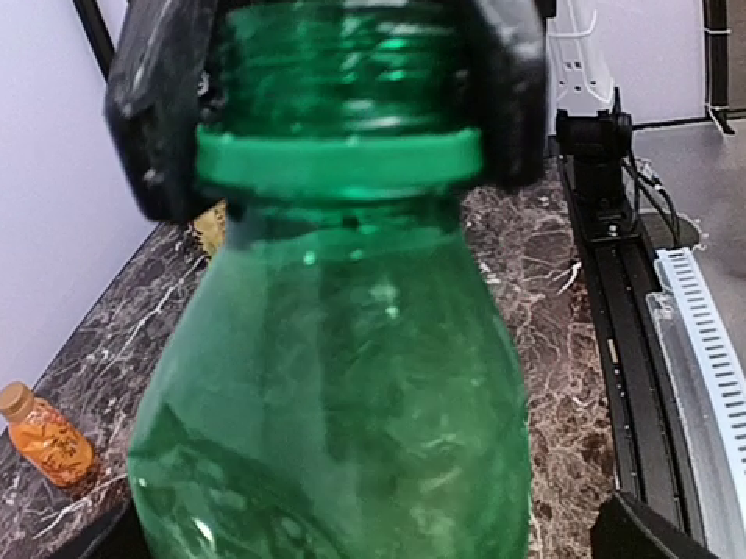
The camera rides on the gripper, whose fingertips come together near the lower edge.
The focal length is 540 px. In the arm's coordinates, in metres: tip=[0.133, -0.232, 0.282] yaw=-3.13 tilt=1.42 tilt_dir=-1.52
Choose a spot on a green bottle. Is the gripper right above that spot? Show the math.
Green bottle: pixel (328, 386)
Spot straight below the gripper: (374, 532)
Error right in the image ≈ 0.006 m (measured parallel to the ground, though from here the point appears left of the landing spot)
Error up in the image ≈ -0.006 m (measured parallel to the ground, though from here the point appears above the landing spot)
Image right, in the arm's axes = (cos(yaw), sin(yaw)) = (cos(-3.13), sin(-3.13)) = (-1.000, -0.012)
Image up, in the arm's axes = (-sin(yaw), cos(yaw)) = (0.012, -1.000)
Move = error right × image right + error up × image up = 0.006 × (-1.000, -0.012) + (-0.006) × (0.012, -1.000) = (-0.006, 0.006) m
New position = tip + move = (0.133, -0.232) + (-0.006, 0.006) = (0.127, -0.226) m
Length of the move = √((-0.006)² + 0.006²) = 0.008 m
Lined up (within 0.02 m)? 0.008 < 0.02, so yes
